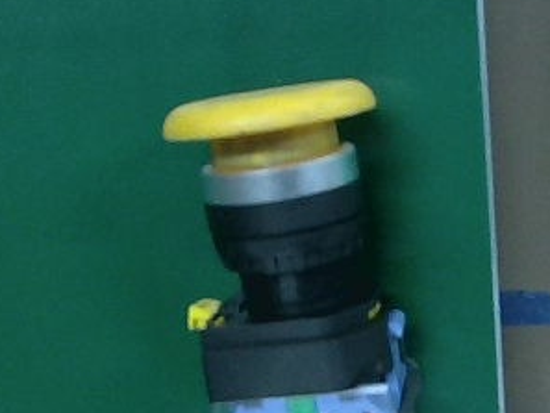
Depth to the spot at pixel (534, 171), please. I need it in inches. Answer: Approximately 9.2 in.
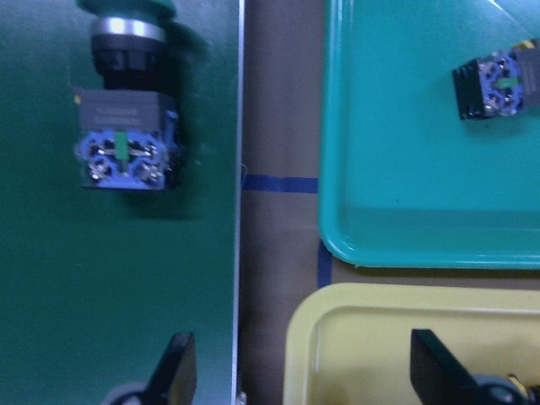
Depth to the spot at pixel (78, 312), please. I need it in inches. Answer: Approximately 7.3 in.
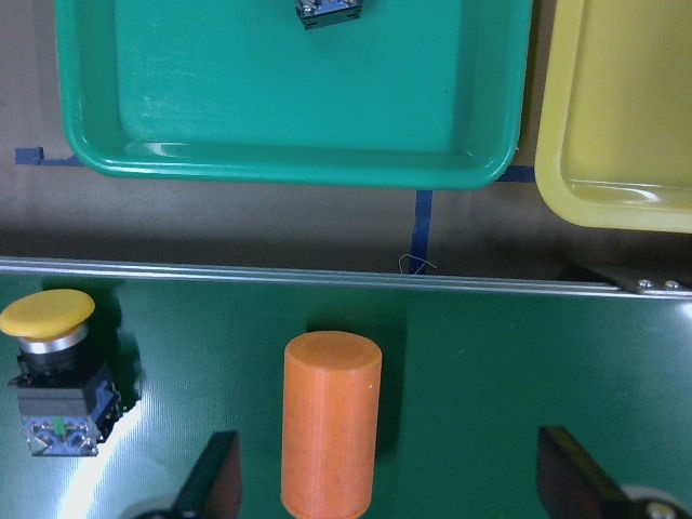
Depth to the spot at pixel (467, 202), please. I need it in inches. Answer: Approximately 12.2 in.
